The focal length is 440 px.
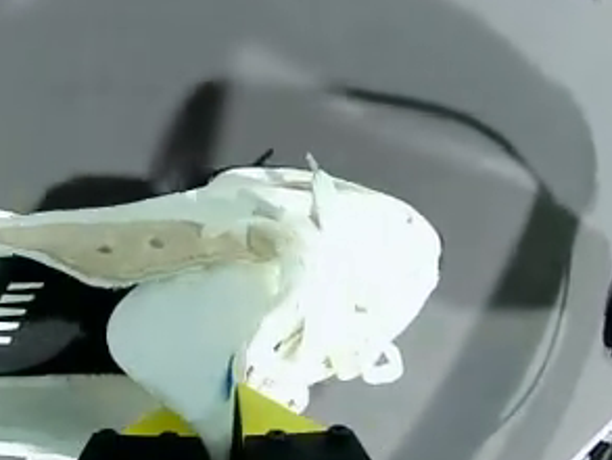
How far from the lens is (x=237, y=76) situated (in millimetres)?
223

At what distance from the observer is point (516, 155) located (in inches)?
13.14

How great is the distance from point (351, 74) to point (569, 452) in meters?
0.553

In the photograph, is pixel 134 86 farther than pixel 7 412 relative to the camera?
Yes

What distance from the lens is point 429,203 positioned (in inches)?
11.38

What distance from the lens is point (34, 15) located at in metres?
0.172

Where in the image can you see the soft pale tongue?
(174, 343)

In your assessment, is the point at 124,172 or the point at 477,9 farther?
the point at 477,9

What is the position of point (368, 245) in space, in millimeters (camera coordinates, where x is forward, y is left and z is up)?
(191, -27, -7)

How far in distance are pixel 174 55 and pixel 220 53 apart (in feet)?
0.081

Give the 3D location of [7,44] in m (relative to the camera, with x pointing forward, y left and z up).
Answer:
(0.167, 0.142, 0.093)

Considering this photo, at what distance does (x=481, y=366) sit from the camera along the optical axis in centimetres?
33.4

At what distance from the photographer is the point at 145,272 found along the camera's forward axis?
10.8 cm

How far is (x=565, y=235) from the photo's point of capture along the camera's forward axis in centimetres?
38.0

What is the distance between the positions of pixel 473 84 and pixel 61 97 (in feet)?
0.907

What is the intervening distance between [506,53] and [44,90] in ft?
1.116

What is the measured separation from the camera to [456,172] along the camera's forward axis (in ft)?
0.983
